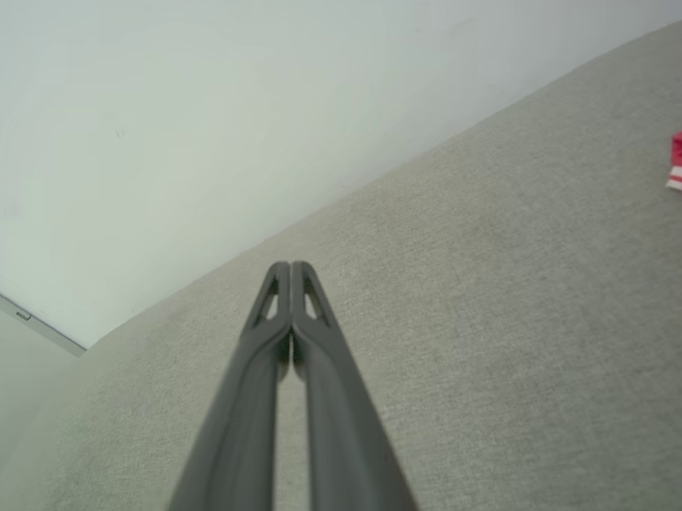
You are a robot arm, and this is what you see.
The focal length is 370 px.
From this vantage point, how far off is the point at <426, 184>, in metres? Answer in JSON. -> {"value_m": 0.393}
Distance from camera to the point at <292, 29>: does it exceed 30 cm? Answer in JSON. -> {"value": true}
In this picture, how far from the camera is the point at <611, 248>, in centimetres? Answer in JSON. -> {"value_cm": 23.3}
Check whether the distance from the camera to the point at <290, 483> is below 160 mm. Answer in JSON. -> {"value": false}
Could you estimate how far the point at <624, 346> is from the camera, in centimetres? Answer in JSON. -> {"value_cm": 19.5}
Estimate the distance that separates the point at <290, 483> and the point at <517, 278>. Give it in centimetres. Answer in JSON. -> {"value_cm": 19.6}
